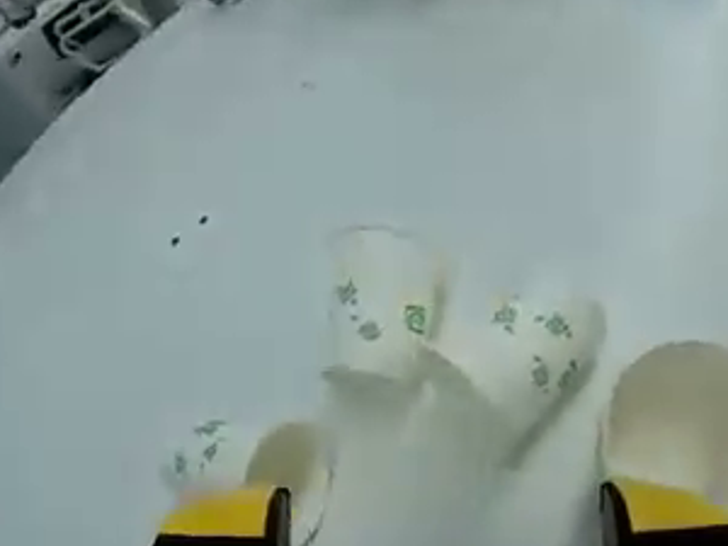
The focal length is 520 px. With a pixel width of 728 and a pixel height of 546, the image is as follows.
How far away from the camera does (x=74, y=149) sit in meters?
0.69

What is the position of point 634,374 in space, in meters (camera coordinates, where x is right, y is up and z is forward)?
(0.100, -0.040, 0.171)

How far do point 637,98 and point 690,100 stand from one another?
0.05m

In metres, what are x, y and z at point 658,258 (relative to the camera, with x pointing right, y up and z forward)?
(0.194, 0.008, 0.301)

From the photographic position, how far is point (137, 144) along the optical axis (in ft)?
2.02

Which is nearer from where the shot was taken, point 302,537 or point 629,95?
point 302,537

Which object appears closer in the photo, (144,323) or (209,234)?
(144,323)

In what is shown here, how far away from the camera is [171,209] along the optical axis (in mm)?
497

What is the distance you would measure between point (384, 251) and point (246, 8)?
72.5 centimetres

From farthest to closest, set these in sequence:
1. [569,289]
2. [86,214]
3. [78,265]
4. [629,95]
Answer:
[86,214]
[78,265]
[629,95]
[569,289]

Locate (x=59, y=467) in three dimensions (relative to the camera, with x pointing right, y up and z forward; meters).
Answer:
(-0.260, -0.161, 0.354)

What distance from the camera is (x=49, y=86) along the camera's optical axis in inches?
85.85

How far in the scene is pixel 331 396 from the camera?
321mm

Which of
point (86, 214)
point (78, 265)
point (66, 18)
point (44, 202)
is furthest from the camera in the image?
point (66, 18)

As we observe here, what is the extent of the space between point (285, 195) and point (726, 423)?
38.4cm

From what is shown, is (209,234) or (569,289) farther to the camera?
(209,234)

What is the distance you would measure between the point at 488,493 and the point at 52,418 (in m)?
0.37

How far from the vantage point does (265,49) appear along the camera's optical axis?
0.66m

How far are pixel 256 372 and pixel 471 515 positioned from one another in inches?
6.89

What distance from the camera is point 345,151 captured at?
18.21 inches

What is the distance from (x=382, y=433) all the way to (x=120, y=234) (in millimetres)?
369

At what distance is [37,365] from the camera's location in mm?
432

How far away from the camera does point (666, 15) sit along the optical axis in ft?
1.52
